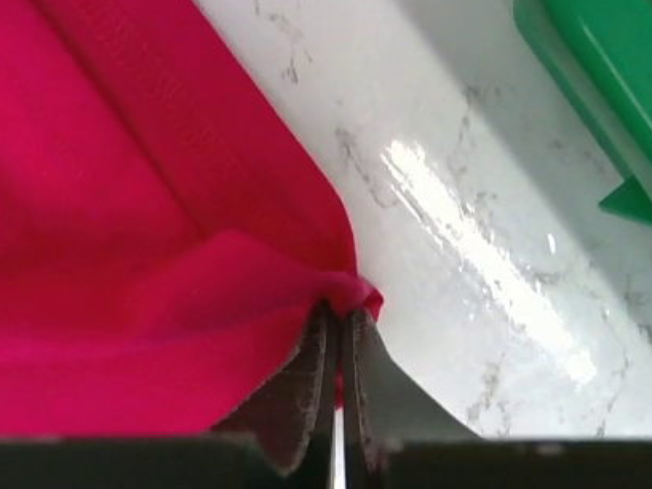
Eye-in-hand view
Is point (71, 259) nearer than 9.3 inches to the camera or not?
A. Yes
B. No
A
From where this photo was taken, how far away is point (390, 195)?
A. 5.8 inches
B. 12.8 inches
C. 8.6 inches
A
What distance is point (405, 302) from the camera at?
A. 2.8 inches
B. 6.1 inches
B
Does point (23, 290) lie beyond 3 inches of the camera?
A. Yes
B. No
A
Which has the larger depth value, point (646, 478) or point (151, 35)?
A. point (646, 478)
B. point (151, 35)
B
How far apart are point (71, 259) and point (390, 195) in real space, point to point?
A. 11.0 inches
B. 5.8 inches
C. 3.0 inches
C
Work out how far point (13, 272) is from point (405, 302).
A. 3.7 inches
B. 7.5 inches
A
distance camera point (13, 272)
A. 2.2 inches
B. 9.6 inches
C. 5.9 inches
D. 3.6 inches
C
